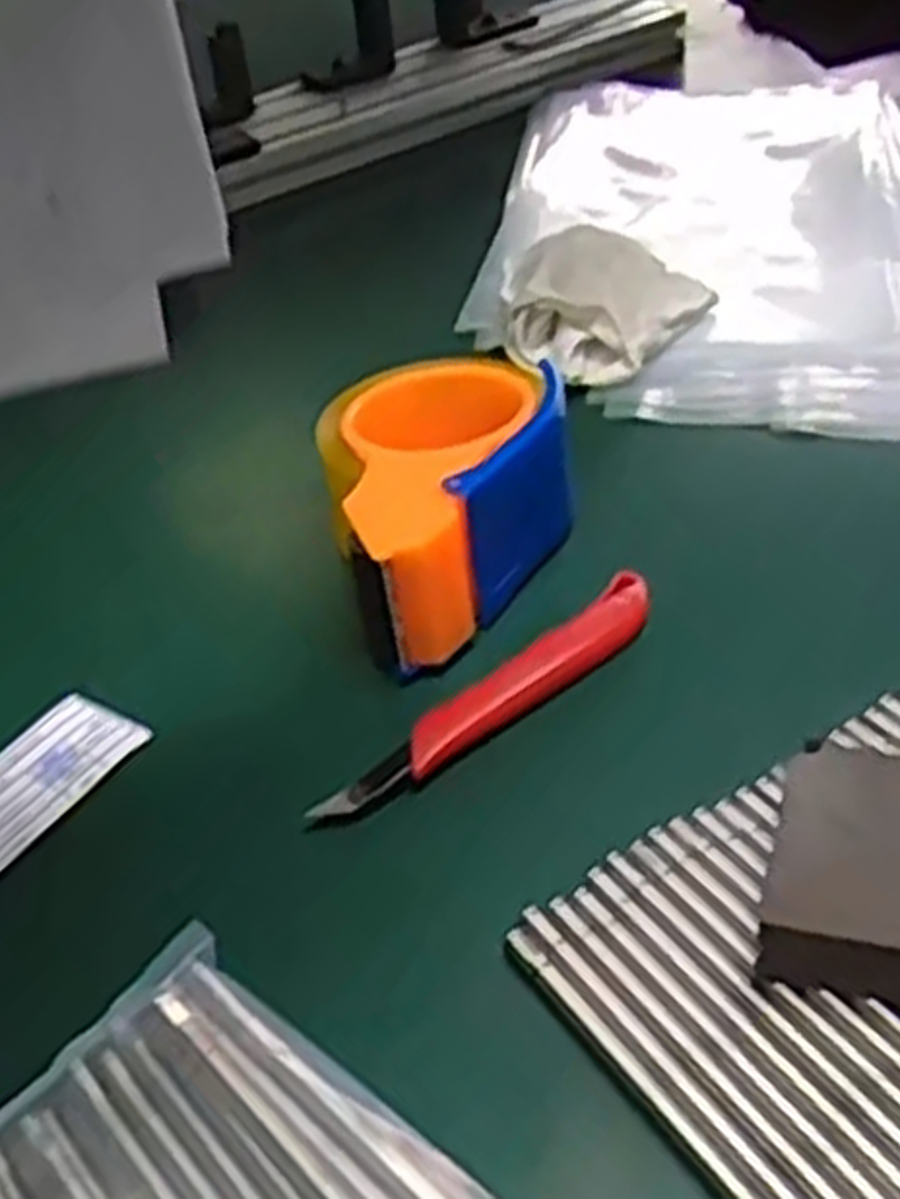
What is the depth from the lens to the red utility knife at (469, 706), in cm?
48.3
